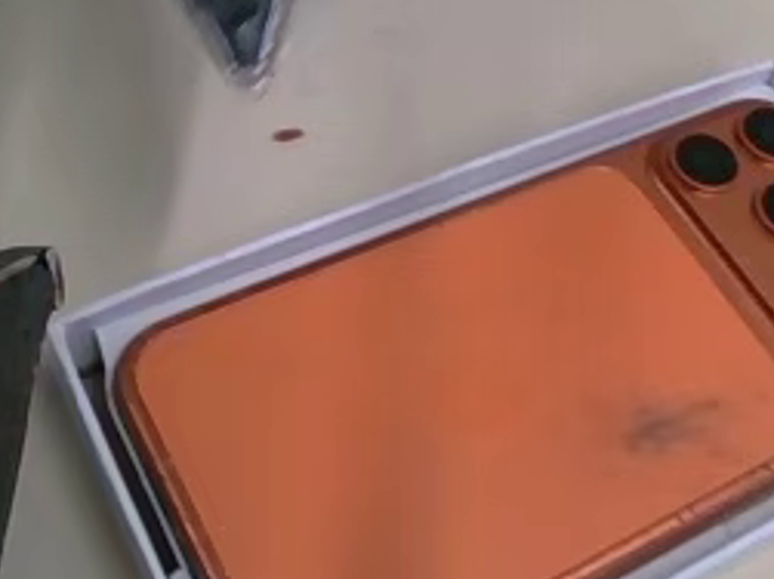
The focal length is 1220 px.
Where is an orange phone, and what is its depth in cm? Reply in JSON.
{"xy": [417, 438], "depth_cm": 23.1}
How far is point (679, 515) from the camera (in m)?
0.23
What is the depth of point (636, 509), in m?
0.23
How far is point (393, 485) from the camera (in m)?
0.23
